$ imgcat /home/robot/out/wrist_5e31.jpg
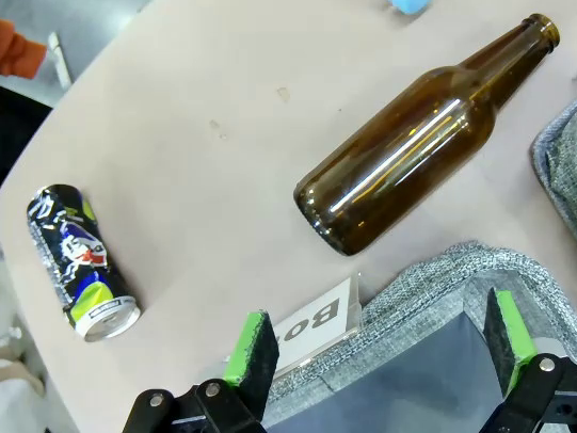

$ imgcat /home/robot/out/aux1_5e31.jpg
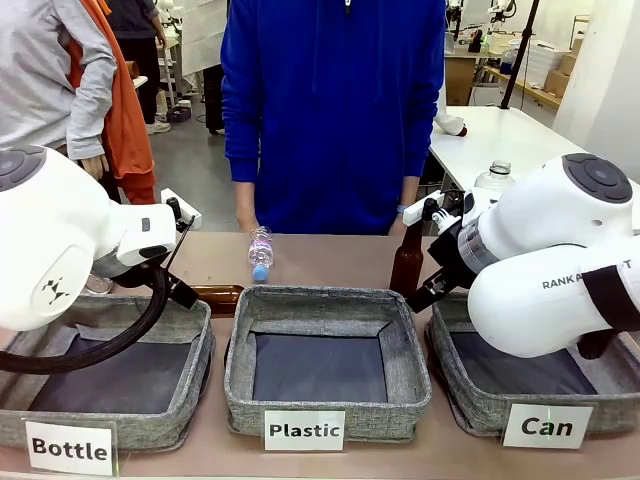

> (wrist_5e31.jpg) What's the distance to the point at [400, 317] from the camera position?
161 millimetres
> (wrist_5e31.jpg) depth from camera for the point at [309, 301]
253 millimetres
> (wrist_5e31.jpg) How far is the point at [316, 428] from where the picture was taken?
238 millimetres
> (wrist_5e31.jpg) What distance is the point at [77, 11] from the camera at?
1464 millimetres
